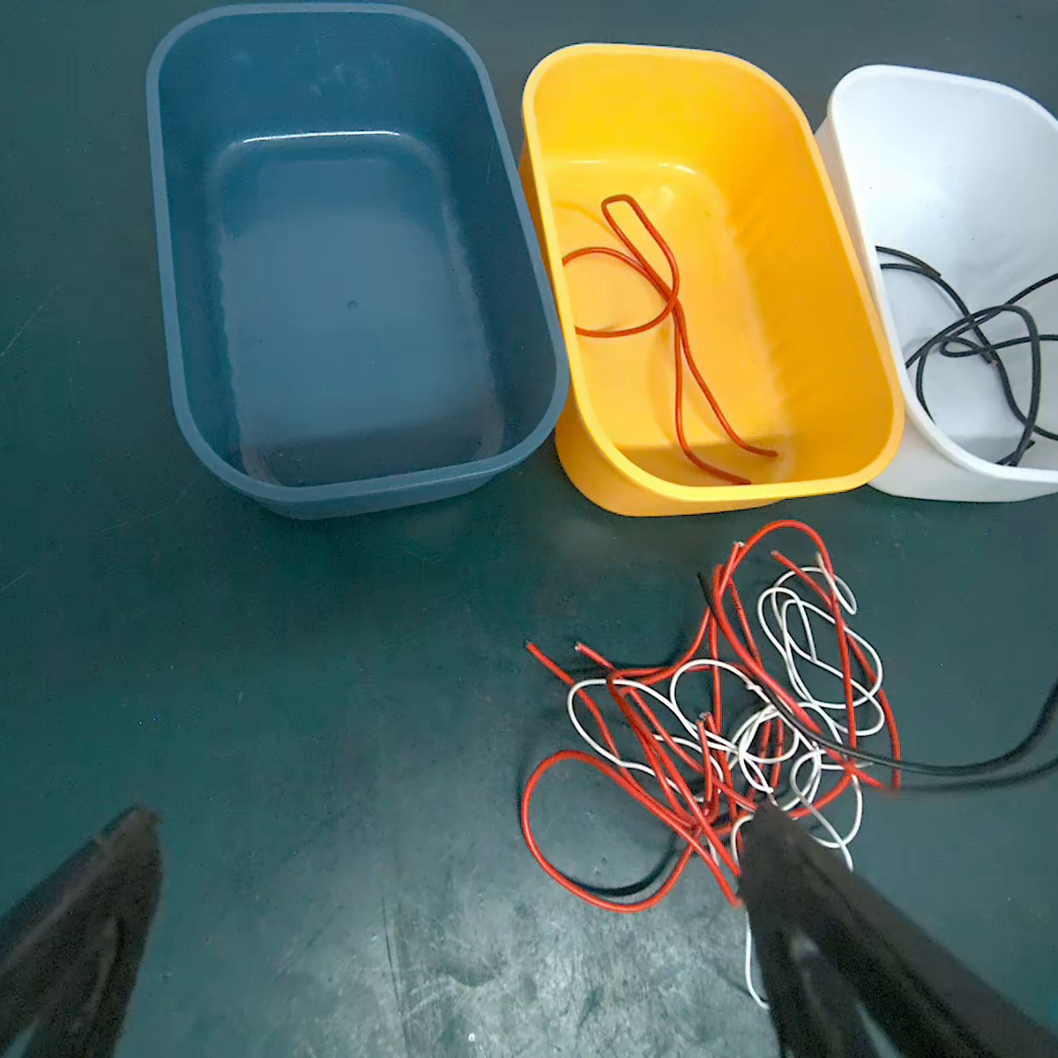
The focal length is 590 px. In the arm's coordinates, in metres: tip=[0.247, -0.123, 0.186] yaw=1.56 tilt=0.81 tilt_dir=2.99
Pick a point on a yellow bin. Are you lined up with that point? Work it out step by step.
Yellow bin: at (672, 126)
Going straight down, the gripper lands at: (392, 775)
Error right in the image ≈ 0.157 m
Error up in the image ≈ 0.342 m
Image right, in the arm's axes = (cos(yaw), sin(yaw)) = (cos(1.56), sin(1.56)) = (0.011, 1.000)
Image up, in the arm's axes = (-sin(yaw), cos(yaw)) = (-1.000, 0.011)
Move = error right × image right + error up × image up = 0.157 × (0.011, 1.000) + 0.342 × (-1.000, 0.011) = (-0.340, 0.161) m
Target = tip + move = (0.247, -0.123) + (-0.340, 0.161) = (-0.093, 0.038) m
Distance to move = √((-0.340)² + 0.161²) = 0.376 m
Lined up (within 0.02 m)? 0.376 ≥ 0.02, so no
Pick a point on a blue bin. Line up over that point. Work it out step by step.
Blue bin: at (361, 324)
Going straight down, the gripper lands at: (392, 775)
Error right in the image ≈ -0.023 m
Error up in the image ≈ 0.211 m
Image right, in the arm's axes = (cos(yaw), sin(yaw)) = (cos(1.56), sin(1.56)) = (0.011, 1.000)
Image up, in the arm's axes = (-sin(yaw), cos(yaw)) = (-1.000, 0.011)
Move = error right × image right + error up × image up = -0.023 × (0.011, 1.000) + 0.211 × (-1.000, 0.011) = (-0.211, -0.021) m
Target = tip + move = (0.247, -0.123) + (-0.211, -0.021) = (0.036, -0.144) m
Distance to move = √((-0.211)² + (-0.021)²) = 0.212 m
Already lined up (within 0.02 m)? 0.212 ≥ 0.02, so no
